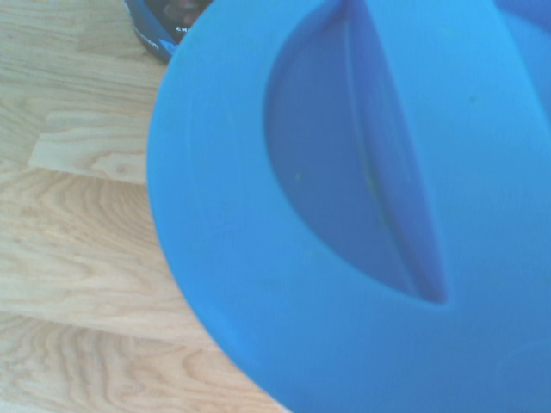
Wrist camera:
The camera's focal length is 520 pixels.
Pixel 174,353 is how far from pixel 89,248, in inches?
about 3.8 in

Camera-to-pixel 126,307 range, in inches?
about 13.7 in

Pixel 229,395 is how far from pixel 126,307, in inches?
about 3.5 in

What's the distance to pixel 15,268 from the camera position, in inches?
about 14.2 in

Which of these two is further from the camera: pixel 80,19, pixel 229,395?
pixel 80,19

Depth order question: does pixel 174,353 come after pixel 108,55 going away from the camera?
no

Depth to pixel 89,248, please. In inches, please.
about 14.4 in

